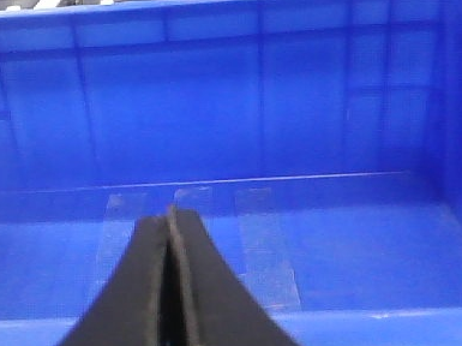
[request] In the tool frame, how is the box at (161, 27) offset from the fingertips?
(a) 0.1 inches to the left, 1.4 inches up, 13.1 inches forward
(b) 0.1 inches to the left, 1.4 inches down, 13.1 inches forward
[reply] (b)
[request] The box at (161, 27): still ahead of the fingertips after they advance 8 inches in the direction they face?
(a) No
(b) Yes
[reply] (b)
